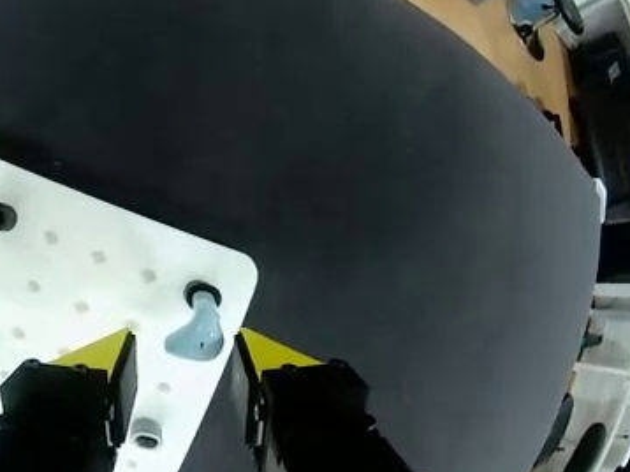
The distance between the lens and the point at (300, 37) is 16.1 cm.
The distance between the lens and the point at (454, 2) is 135.5 cm.
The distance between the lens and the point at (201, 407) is 13.4 cm.
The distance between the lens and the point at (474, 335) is 21.0 cm.
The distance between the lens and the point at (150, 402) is 12.5 cm.
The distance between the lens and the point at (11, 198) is 10.2 cm.
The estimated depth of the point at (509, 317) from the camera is 22.8 cm.
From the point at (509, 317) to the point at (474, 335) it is 4.1 cm.
